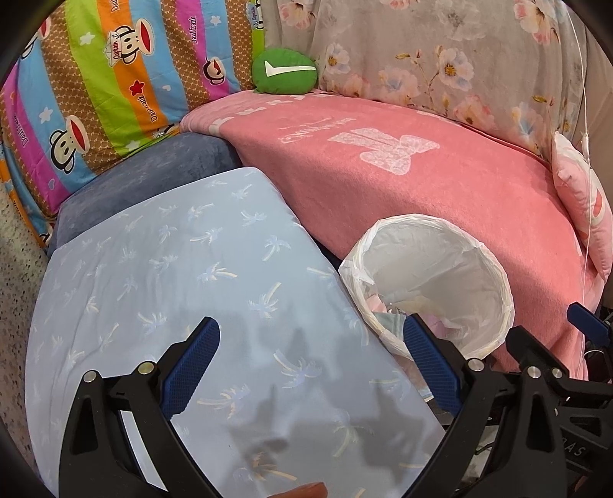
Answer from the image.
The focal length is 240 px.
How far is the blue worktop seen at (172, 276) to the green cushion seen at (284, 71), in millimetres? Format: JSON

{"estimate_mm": 1161}

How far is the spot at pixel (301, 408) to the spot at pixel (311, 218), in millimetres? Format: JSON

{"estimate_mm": 459}

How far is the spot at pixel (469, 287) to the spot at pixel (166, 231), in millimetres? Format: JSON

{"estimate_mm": 554}

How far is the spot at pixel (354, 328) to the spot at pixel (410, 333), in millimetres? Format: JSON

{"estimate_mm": 154}

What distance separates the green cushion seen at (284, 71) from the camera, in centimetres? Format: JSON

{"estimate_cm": 95.2}

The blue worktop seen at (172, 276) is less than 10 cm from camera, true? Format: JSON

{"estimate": false}

